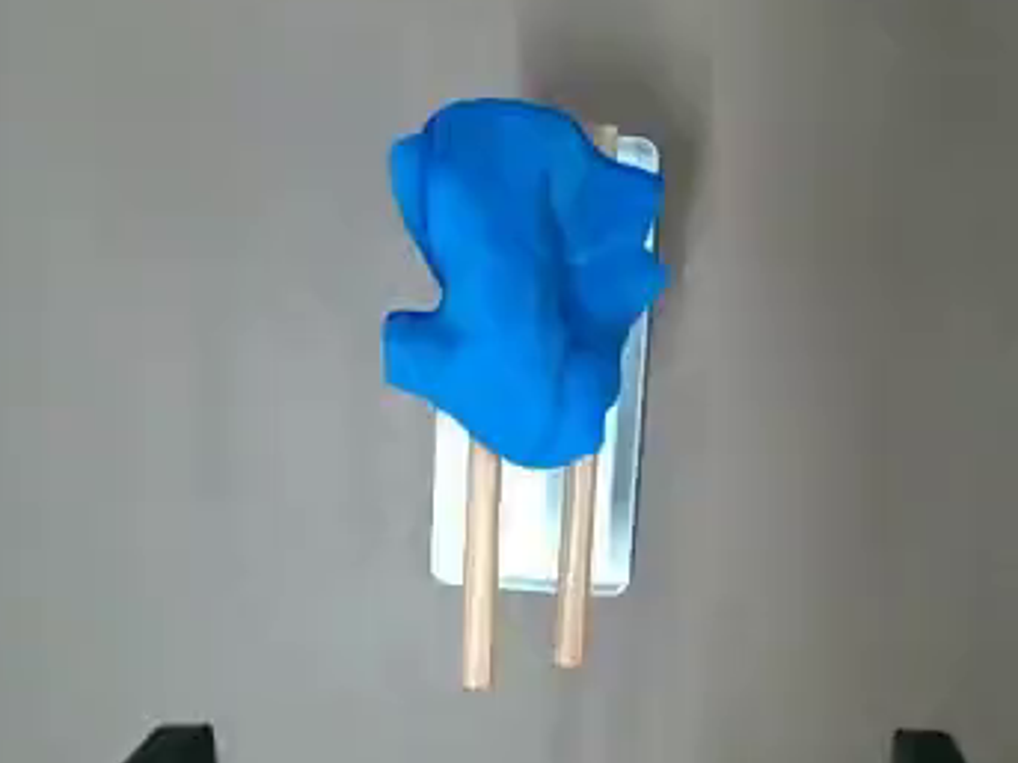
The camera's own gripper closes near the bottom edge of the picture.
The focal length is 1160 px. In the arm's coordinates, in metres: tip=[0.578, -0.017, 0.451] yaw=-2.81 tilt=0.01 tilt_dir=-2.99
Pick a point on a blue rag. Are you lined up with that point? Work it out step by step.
Blue rag: at (529, 224)
Going straight down, the gripper lands at: (605, 410)
Error right in the picture ≈ -0.027 m
Error up in the picture ≈ 0.071 m
Picture right, in the arm's axes = (cos(yaw), sin(yaw)) = (cos(-2.81), sin(-2.81)) = (-0.946, -0.326)
Picture up, in the arm's axes = (-sin(yaw), cos(yaw)) = (0.326, -0.946)
Move = error right · picture right + error up · picture up = -0.027 · (-0.946, -0.326) + 0.071 · (0.326, -0.946) = (0.049, -0.058) m
New position = tip + move = (0.578, -0.017) + (0.049, -0.058) = (0.627, -0.075) m
Distance to move = √(0.049² + (-0.058)²) = 0.076 m
Lined up (within 0.02 m)? 0.076 ≥ 0.02, so no
